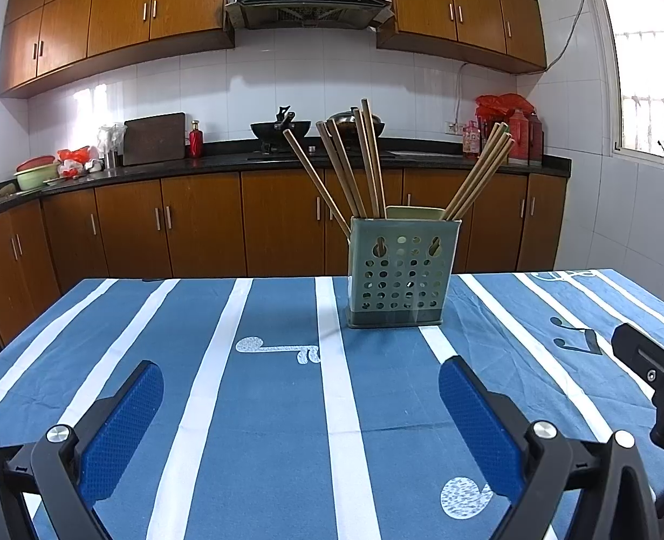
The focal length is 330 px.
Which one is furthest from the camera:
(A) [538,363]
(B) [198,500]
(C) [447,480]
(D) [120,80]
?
(D) [120,80]

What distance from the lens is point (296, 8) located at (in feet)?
4.384

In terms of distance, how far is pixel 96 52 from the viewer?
116.2 cm

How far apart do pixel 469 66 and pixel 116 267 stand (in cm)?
250.9

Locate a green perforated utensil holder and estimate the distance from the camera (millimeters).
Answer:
(397, 273), 394 millimeters

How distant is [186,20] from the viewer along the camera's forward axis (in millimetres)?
1209

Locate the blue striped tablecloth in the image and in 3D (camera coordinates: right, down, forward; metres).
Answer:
(248, 427), at (-0.070, 0.136, 0.258)

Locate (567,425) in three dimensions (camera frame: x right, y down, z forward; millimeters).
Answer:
(234, 150, 238)

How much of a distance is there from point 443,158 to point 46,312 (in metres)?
1.814

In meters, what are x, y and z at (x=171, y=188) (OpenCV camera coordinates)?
(-0.720, -0.371, 1.347)

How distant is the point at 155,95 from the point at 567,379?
223.9 cm

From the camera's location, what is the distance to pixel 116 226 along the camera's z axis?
53.46 inches

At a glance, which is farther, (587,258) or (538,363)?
(587,258)

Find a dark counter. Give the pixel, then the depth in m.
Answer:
[248,161], 1.433 m

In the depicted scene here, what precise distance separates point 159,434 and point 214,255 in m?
1.347

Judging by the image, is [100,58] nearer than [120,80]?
Yes

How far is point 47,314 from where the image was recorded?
1.256 ft

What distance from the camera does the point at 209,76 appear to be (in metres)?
1.654

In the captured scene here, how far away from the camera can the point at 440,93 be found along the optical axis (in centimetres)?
189.6

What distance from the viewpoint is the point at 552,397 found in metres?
0.278
